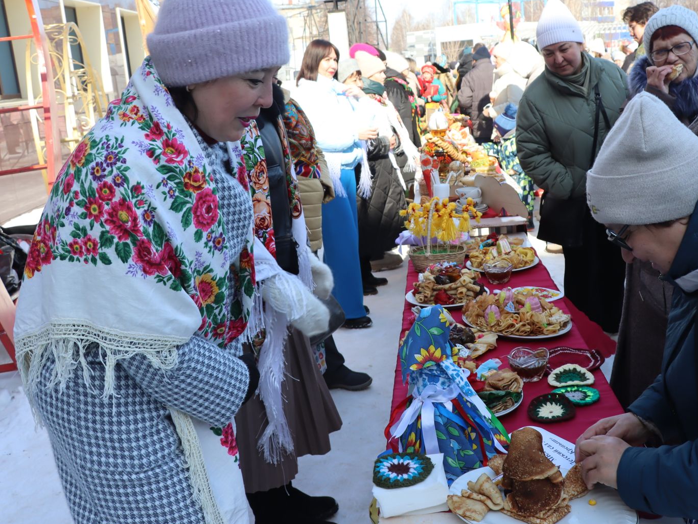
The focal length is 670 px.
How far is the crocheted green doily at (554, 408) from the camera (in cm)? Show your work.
Opposite edges: (527, 412), (575, 407)
True size ≈ 13.1 cm
Apparent size = √((575 − 527)² + (412 − 407)²) = 48 px
Depth = focal length × true size / apparent size = 670 × 13.1 / 48 = 182.9 cm
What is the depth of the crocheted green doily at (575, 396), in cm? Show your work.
Opposite edges: (551, 392), (599, 392)
True size ≈ 13.6 cm
Apparent size = 599 − 551 = 48 px
Depth = focal length × true size / apparent size = 670 × 13.6 / 48 = 189.8 cm
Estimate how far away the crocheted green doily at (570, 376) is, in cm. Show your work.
Opposite edges: (547, 379), (594, 376)
True size ≈ 14.2 cm
Apparent size = √((594 − 547)² + (379 − 376)²) = 47 px
Depth = focal length × true size / apparent size = 670 × 14.2 / 47 = 202.4 cm
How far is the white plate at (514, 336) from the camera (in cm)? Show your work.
Opposite edges: (465, 324), (571, 329)
True size ≈ 37.7 cm
Apparent size = √((571 − 465)² + (329 − 324)²) = 106 px
Depth = focal length × true size / apparent size = 670 × 37.7 / 106 = 238.3 cm
